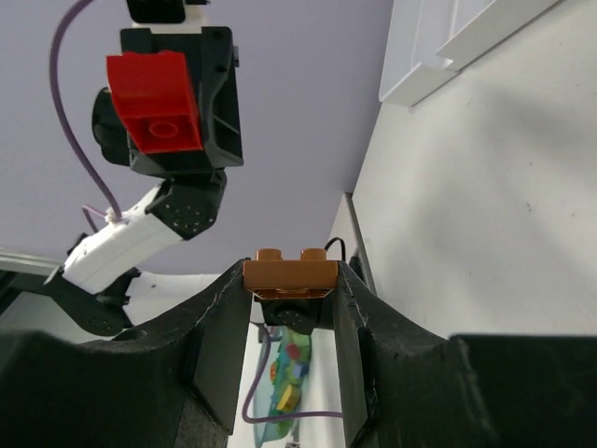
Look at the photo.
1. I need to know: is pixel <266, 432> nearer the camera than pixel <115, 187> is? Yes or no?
no
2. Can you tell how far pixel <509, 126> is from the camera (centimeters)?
That's 27.6 centimeters.
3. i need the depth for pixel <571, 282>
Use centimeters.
That's 20.0 centimeters.
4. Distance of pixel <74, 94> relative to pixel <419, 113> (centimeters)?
My estimate is 59.4 centimeters.
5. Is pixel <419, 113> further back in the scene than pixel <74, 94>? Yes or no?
no
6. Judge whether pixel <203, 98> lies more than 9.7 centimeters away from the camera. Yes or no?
yes
